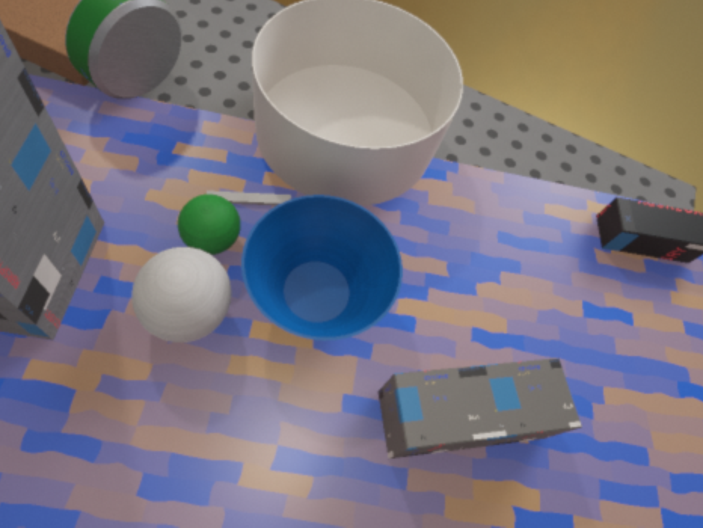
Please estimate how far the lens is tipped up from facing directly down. roughly 28°
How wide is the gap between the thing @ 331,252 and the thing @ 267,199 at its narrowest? roughly 42mm
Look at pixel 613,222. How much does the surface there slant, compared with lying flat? roughly 89°
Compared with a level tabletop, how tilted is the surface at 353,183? roughly 89°
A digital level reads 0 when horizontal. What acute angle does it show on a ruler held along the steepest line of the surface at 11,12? roughly 0°
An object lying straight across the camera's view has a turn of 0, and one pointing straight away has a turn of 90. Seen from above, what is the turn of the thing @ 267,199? roughly 3°
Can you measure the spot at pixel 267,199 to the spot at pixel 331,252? roughly 68mm
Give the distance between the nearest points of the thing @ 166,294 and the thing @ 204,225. roughly 7mm
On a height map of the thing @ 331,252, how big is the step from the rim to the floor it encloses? roughly 46mm
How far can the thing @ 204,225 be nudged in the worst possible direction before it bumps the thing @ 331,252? roughly 22mm
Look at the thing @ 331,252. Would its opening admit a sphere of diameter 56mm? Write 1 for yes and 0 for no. 1
